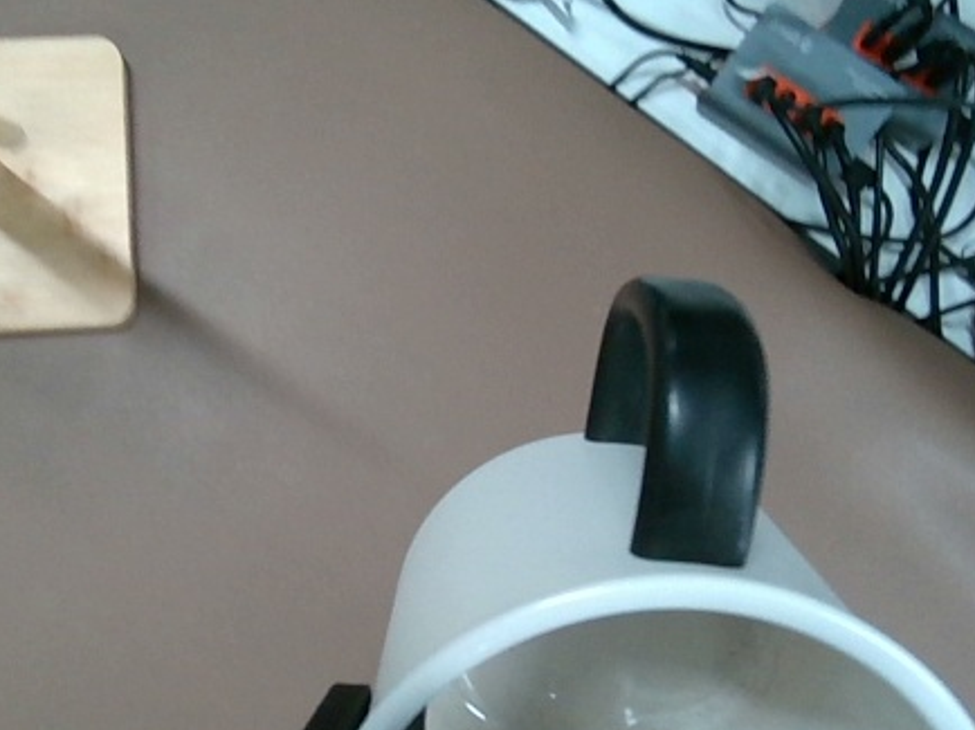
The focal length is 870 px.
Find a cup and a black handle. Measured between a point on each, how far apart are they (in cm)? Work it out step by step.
Cup: pixel (616, 639), depth ≈ 19.6 cm
Black handle: pixel (679, 382), depth ≈ 11.3 cm
Difference across the image ≈ 5.4 cm
Depth difference = 19.6 - 11.3 = 8.3 cm
Distance = √(difference across the image² + depth difference²) = √(5.4² + 8.3²) = 9.9 cm
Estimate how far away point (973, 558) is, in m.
0.517
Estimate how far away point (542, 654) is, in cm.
20.0
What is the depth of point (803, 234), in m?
0.524
